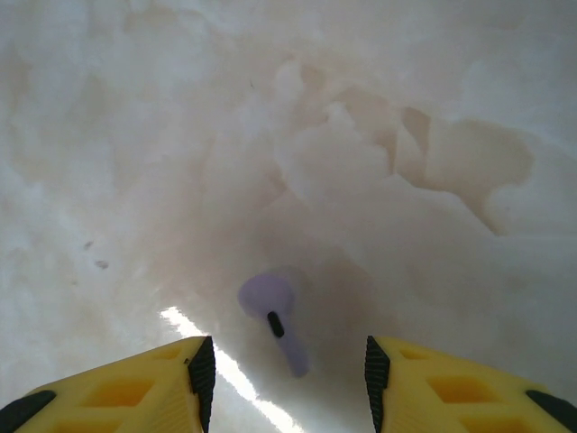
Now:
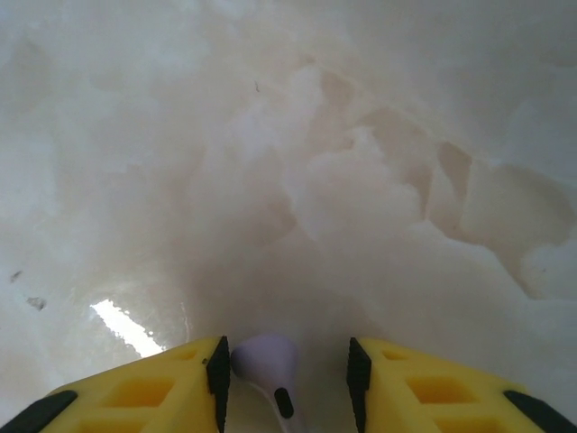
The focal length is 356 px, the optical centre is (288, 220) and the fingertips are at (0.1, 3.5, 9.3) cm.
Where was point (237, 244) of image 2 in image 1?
[242, 208]
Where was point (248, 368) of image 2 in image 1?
[249, 306]
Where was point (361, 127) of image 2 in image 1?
[334, 104]
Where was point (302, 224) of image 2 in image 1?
[291, 187]
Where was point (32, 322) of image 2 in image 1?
[98, 279]
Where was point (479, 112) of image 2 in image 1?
[434, 77]
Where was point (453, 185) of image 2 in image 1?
[417, 141]
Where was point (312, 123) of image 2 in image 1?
[295, 106]
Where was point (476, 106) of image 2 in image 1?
[432, 73]
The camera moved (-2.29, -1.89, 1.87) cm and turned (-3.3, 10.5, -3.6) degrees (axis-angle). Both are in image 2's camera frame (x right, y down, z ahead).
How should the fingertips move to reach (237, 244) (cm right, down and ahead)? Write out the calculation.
In image 1: (242, 208)
Lens distortion: small
With the camera's turn undone = (242, 208) rotated by (3.3, -10.5, 3.6) degrees = (175, 181)
Parallax in y = 181 - 244 = -63 px
Pixels from centre = 181 - 220 = -39 px
Depth = (focal length × move down - pixels from centre × move ahead) / parallax = (356 × (-1.89) - (-39) × 1.87) / (-63) = (-672.84 - (-72.93)) / (-63) = -599.91 / (-63) = 9.5 cm
Right of the camera = (x - centre x) × depth / focal length = (237 - 288) × 9.5 / 356 = -1.4 cm
Down from the camera = (y - centre y) × depth / focal length = (244 - 220) × 9.5 / 356 = 0.6 cm
From the fingertips = (right, down, depth) - fingertips = (-1.4, 0.6, 9.5) - (0.1, 3.5, 9.3) = (-1.5, -2.9, 0.2) cm
Between the fingers? no
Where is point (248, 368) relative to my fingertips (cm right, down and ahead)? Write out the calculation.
In image 1: (249, 306)
Lens distortion: small
With the camera's turn undone = (249, 306) rotated by (3.3, -10.5, 3.6) degrees = (177, 283)
Parallax in y = 283 - 368 = -85 px
Pixels from centre = 283 - 220 = 63 px
Depth = (focal length × move down - pixels from centre × move ahead) / parallax = (356 × (-1.89) - 63 × 1.87) / (-85) = (-672.84 - 117.81) / (-85) = -790.65 / (-85) = 9.3 cm
Right of the camera = (x - centre x) × depth / focal length = (248 - 288) × 9.3 / 356 = -1.0 cm
Down from the camera = (y - centre y) × depth / focal length = (368 - 220) × 9.3 / 356 = 3.9 cm
From the fingertips = (right, down, depth) - fingertips = (-1.0, 3.9, 9.3) - (0.1, 3.5, 9.3) = (-1.1, 0.4, 0.0) cm
Between the fingers? yes
